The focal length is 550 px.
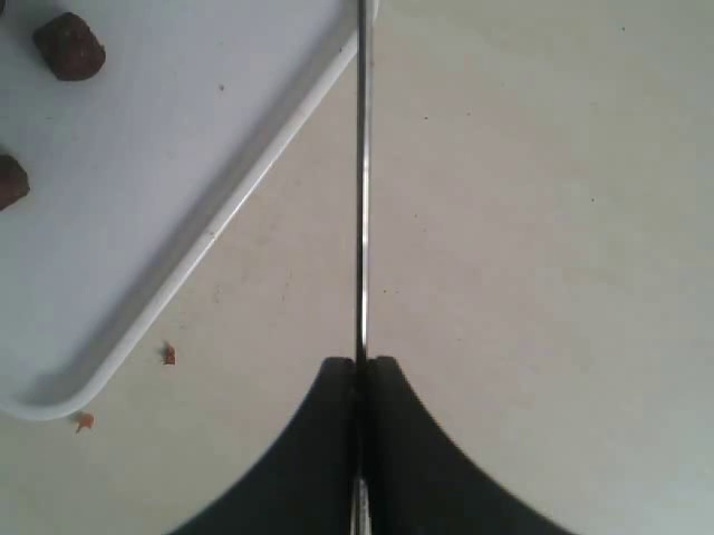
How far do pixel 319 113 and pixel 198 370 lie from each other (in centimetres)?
13.4

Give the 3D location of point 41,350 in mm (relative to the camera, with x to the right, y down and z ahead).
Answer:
(-143, 48, 253)

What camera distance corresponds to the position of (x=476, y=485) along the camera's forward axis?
0.07m

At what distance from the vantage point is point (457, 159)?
266 mm

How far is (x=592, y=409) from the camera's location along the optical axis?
26.6 centimetres

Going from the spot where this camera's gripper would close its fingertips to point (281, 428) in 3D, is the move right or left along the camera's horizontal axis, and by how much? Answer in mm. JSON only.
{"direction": "left", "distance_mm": 36}

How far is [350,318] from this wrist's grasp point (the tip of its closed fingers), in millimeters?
142

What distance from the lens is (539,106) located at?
26.8 centimetres

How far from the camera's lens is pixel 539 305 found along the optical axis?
0.872ft

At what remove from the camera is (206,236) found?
249mm

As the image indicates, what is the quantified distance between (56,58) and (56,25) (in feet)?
0.05

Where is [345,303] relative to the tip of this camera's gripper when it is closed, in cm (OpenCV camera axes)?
(-0.6, -0.6, 14.1)

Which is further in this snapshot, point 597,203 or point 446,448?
point 597,203

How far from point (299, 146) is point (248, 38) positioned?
0.183 feet

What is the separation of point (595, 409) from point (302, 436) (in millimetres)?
225

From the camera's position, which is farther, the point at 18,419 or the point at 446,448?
the point at 18,419

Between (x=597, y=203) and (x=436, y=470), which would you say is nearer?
(x=436, y=470)

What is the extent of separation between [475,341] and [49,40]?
23.1cm

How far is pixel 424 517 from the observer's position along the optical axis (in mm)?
63

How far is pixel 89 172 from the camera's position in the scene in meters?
0.26

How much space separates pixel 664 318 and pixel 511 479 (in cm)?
10.7

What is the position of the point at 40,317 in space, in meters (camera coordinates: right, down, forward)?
(-0.143, 0.033, 0.253)

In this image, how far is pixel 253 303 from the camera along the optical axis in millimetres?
259

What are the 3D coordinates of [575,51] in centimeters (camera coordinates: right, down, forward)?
(10.7, -9.5, 27.0)

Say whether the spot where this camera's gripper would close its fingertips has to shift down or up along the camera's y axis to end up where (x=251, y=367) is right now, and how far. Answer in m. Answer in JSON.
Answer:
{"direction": "down", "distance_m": 0.023}
